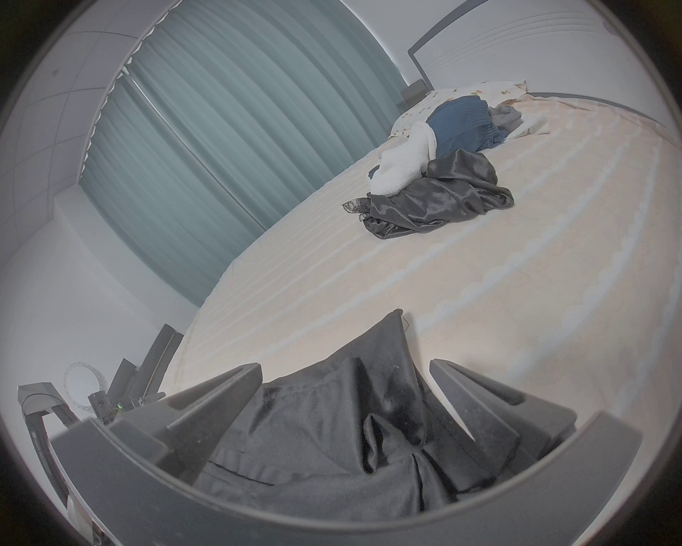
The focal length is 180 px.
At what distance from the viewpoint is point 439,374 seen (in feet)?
0.28

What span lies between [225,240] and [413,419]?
200.3 cm

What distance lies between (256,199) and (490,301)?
5.630 ft

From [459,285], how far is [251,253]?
3.686 ft

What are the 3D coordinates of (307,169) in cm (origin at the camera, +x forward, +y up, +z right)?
(135.6, 84.0, -26.9)

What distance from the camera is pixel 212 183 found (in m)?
1.32

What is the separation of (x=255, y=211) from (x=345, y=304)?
1.60 m

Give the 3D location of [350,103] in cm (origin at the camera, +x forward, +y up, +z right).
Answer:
(108.6, 128.0, 7.5)

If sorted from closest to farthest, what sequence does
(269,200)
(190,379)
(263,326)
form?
(263,326) < (190,379) < (269,200)

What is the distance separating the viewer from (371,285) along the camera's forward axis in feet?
0.79

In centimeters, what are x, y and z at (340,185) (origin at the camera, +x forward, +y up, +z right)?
(80.9, 40.8, -0.1)

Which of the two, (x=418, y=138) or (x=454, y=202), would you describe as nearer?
(x=454, y=202)

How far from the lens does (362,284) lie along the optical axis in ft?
0.84

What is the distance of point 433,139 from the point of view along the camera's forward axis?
0.830 ft

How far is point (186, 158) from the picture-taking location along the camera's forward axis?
113.9 centimetres

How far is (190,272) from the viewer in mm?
1802

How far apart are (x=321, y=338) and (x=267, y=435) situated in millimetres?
132

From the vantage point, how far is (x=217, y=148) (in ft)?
3.79

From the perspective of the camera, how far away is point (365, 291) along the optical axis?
0.792 feet

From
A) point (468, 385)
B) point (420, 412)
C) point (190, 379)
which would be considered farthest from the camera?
point (190, 379)

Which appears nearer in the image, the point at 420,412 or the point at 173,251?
the point at 420,412

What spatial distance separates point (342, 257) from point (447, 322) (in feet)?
0.73
